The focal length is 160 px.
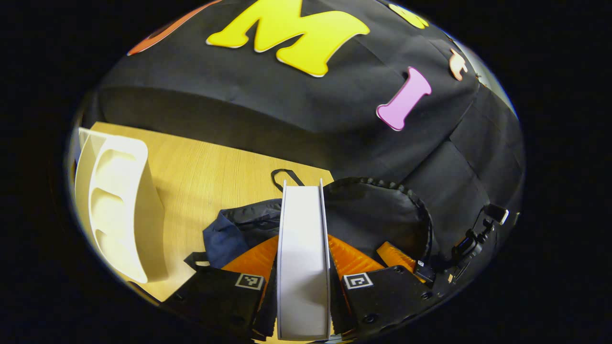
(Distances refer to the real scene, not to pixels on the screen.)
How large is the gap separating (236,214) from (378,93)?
1.876 ft

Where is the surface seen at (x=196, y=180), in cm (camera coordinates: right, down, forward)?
(-28.7, 1.7, 32.8)

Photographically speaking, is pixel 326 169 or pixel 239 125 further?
pixel 326 169

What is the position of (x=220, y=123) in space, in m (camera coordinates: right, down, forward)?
(-0.252, -0.174, 0.376)

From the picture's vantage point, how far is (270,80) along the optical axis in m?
0.318

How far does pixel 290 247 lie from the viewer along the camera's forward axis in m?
0.103

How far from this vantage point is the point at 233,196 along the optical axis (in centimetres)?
37.0

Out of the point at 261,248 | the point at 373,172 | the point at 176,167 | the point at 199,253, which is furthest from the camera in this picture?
the point at 373,172

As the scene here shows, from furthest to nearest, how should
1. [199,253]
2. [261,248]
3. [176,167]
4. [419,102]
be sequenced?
[419,102] > [176,167] > [199,253] > [261,248]

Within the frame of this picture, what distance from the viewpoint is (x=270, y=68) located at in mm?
291

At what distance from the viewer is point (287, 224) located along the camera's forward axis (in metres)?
0.117

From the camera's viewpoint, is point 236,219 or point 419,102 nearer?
point 236,219

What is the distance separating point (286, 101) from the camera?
0.382 meters

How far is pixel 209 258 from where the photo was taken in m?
0.204

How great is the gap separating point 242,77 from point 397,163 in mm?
751

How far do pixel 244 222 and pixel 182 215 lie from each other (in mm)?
157

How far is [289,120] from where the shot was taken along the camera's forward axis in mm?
437

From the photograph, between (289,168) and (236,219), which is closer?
(236,219)

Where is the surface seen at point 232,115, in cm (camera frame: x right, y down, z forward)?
(-20.8, -19.2, 37.1)

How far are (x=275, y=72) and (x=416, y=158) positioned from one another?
746 millimetres

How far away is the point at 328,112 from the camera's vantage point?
43.9 centimetres

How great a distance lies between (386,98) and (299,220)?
21.06 inches

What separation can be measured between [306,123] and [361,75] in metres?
0.256
